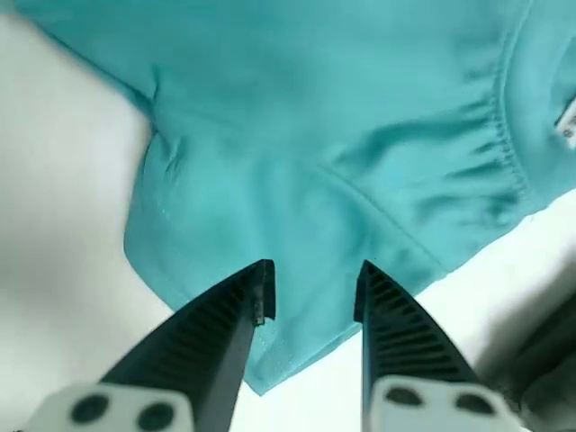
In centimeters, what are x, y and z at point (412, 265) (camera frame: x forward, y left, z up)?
(18.2, -5.2, -2.2)

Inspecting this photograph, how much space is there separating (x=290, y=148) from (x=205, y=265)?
0.210 ft

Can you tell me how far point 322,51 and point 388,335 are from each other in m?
0.11

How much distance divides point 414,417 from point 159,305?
142 mm

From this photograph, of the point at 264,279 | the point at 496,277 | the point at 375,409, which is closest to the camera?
the point at 375,409

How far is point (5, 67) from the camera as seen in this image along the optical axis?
0.15m

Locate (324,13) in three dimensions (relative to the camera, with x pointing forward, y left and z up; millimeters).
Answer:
(154, -11, 77)

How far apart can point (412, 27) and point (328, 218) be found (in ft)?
0.27

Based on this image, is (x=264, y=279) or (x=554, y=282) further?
(x=554, y=282)

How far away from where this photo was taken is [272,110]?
163mm

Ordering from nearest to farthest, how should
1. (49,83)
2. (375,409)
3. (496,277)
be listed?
(375,409)
(49,83)
(496,277)

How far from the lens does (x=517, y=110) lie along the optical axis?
170 mm

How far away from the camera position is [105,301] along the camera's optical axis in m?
0.18

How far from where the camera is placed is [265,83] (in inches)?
6.30

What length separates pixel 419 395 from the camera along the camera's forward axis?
2.92 inches

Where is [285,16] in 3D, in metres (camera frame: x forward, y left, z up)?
(0.153, 0.004, 0.075)

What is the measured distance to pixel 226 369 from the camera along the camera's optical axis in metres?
0.09

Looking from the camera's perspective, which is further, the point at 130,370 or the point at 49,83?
the point at 49,83

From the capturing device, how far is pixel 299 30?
0.509 ft

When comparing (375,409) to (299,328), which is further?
(299,328)

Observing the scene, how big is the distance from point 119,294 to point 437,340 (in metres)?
0.14

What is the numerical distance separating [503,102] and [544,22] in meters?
0.03

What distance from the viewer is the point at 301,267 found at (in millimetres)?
185
